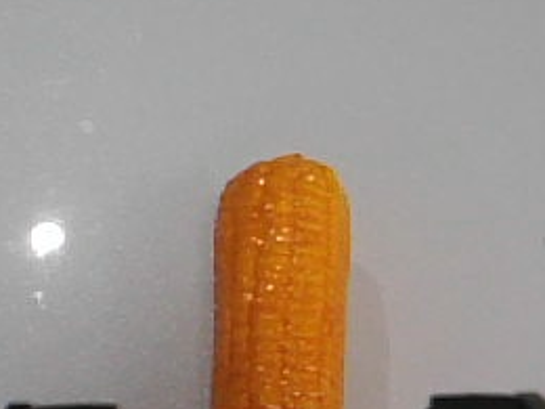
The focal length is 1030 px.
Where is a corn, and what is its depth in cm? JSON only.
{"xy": [281, 235], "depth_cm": 31.4}
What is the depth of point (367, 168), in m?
0.378
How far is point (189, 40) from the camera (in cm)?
41.4
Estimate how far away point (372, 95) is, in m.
0.396
